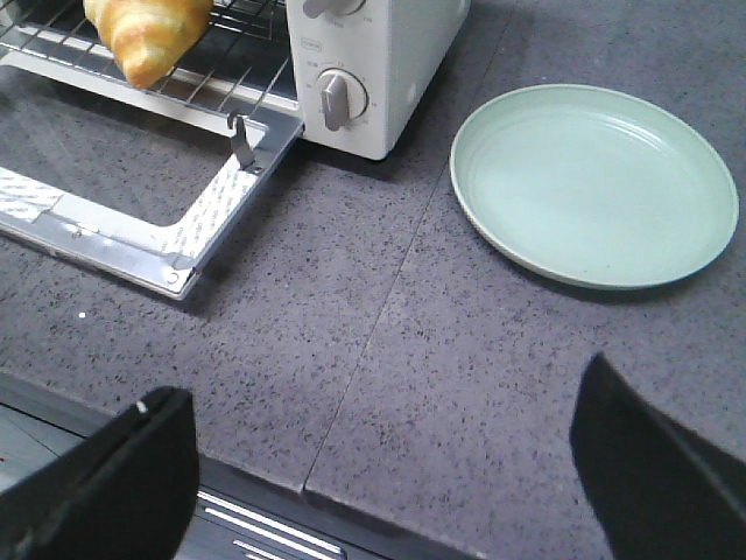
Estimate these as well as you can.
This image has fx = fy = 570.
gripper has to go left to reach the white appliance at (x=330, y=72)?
Yes
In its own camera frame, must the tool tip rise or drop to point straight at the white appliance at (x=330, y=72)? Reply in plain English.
Per the wrist feed, pointing the jaws at the white appliance at (x=330, y=72) needs a move up.
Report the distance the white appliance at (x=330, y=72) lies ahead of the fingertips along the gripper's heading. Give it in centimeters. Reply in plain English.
Looking down the gripper's axis, the fingertips are behind the white appliance at (x=330, y=72) by 28.2 cm.
